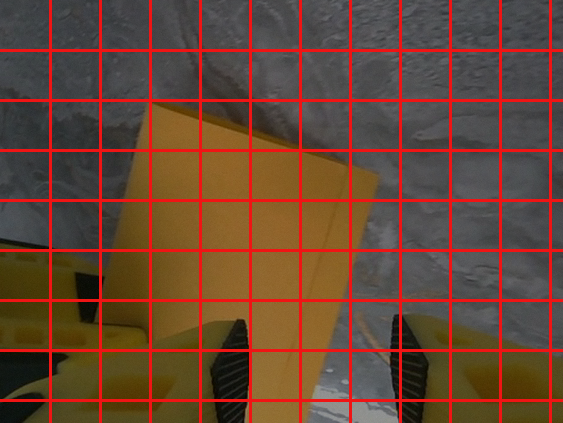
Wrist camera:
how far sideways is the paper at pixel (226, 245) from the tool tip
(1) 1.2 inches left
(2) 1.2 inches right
(1) 1.2 inches left

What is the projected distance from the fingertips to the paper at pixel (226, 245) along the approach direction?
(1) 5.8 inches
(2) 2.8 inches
(2) 2.8 inches

